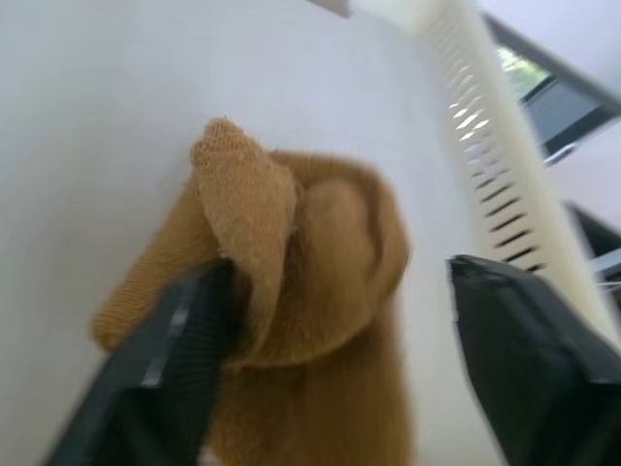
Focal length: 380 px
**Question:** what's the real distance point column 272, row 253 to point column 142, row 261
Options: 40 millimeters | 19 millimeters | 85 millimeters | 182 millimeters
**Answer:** 40 millimeters

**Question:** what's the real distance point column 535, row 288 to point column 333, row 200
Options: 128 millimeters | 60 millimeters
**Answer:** 60 millimeters

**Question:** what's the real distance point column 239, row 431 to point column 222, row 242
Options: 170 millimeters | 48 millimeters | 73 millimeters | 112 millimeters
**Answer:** 48 millimeters

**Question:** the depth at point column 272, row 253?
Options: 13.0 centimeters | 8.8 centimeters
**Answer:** 8.8 centimeters

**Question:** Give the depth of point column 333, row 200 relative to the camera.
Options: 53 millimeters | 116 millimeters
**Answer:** 116 millimeters

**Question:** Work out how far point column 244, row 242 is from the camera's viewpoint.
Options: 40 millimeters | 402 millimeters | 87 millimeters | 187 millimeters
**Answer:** 87 millimeters

